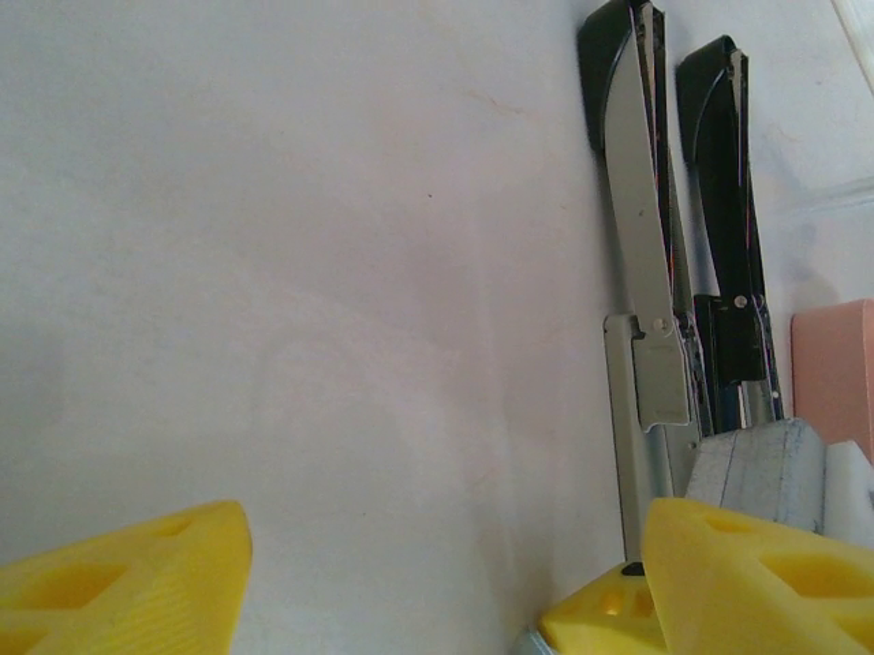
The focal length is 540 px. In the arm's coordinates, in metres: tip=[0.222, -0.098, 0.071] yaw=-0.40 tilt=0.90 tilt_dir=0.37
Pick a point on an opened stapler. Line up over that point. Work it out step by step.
Opened stapler: pixel (642, 273)
Spot straight below the gripper: (292, 486)
Error right in the image ≈ 0.144 m
Error up in the image ≈ 0.072 m
Image right, in the arm's axes = (cos(yaw), sin(yaw)) = (cos(-0.40), sin(-0.40)) = (0.921, -0.389)
Image up, in the arm's axes = (-sin(yaw), cos(yaw)) = (0.389, 0.921)
Move = error right × image right + error up × image up = 0.144 × (0.921, -0.389) + 0.072 × (0.389, 0.921) = (0.161, 0.010) m
Target = tip + move = (0.222, -0.098) + (0.161, 0.010) = (0.383, -0.088) m
Distance to move = √(0.161² + 0.010²) = 0.161 m
Lined up already (within 0.02 m)? 0.161 ≥ 0.02, so no
